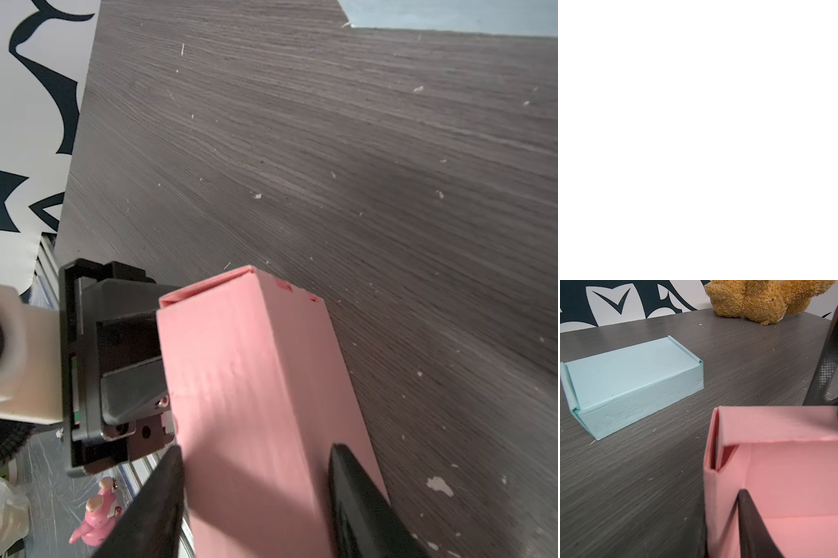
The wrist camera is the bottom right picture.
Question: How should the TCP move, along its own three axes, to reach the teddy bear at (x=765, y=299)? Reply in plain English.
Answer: Roughly 112 mm right, 137 mm up and 410 mm forward.

